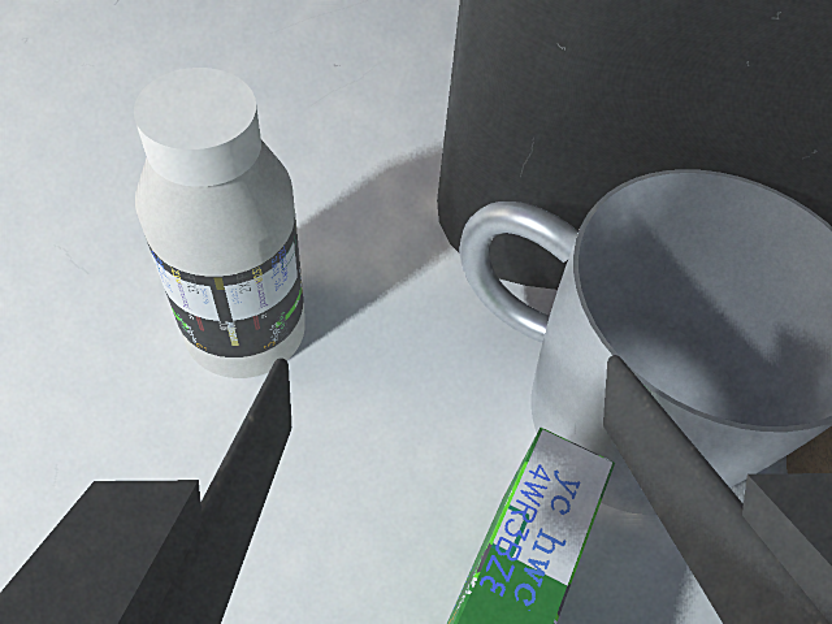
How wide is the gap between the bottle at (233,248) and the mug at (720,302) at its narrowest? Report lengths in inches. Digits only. 2.1
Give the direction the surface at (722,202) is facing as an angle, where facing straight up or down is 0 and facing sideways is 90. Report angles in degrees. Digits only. 88
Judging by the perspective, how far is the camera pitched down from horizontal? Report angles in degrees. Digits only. 57
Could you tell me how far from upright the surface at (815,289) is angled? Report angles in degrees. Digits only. 2
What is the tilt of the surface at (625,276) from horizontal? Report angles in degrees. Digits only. 86
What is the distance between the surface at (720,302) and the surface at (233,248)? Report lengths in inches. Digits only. 6.5
